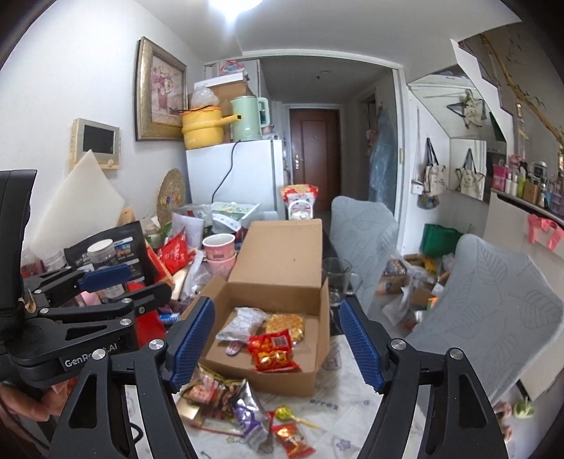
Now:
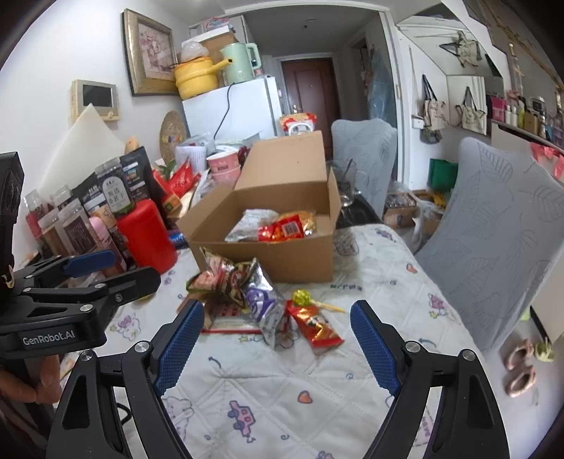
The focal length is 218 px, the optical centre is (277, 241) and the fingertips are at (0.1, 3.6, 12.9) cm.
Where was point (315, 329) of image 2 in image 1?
[292, 446]
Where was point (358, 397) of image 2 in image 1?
out of view
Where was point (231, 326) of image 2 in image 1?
[220, 428]
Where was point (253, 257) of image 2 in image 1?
[243, 378]
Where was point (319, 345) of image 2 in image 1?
[294, 456]
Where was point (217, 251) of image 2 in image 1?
[210, 368]
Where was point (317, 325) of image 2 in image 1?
[294, 443]
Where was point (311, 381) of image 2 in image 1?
out of view
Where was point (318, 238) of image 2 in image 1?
[304, 374]
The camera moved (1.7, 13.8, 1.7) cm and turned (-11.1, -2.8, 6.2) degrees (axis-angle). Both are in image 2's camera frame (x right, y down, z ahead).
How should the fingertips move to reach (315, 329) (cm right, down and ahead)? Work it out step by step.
Same point in image 1: (292, 446)
Lens distortion: too large to triangulate
Estimated depth: about 23.7 cm
Right of the camera: about 4.4 cm
Down from the camera: about 10.4 cm
From the fingertips = (right, down, depth) - fingertips = (4.4, 10.4, 23.7) - (0.1, 3.6, 12.9) = (4.3, 6.8, 10.8) cm
Between the fingers? no
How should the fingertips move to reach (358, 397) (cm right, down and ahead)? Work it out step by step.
Same point in image 1: out of view, so can't triangulate
Estimated depth: about 17.3 cm
Right of the camera: about 8.5 cm
Down from the camera: about 16.3 cm
From the fingertips = (right, down, depth) - fingertips = (8.5, 16.3, 17.3) - (0.1, 3.6, 12.9) = (8.4, 12.7, 4.4) cm
Between the fingers? no
